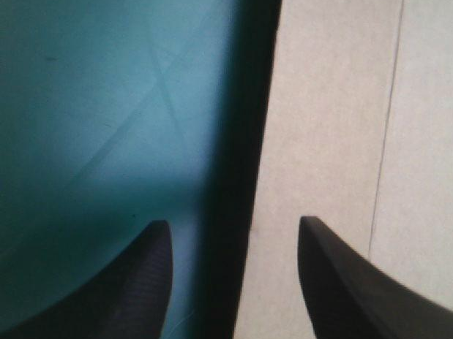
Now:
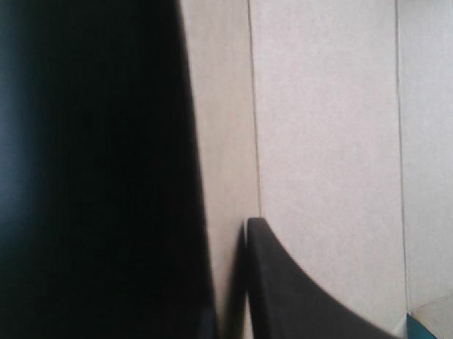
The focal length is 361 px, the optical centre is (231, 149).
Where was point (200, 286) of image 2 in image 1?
on the gripper
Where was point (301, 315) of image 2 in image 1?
on the gripper
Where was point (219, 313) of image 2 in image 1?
on the gripper
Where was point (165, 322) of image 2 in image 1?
on the gripper
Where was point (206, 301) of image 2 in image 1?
on the gripper
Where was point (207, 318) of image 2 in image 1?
on the gripper
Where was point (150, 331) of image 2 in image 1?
on the gripper
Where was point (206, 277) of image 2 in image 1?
on the gripper
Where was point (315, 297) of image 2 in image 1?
on the gripper
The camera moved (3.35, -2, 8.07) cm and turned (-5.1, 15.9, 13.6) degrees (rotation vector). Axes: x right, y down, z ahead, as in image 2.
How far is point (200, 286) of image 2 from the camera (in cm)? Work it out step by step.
In image 1: it moves with the camera, so can't triangulate
Depth ≈ 7.8 cm
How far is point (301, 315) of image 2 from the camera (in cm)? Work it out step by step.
In image 1: it moves with the camera, so can't triangulate
Depth ≈ 6.6 cm
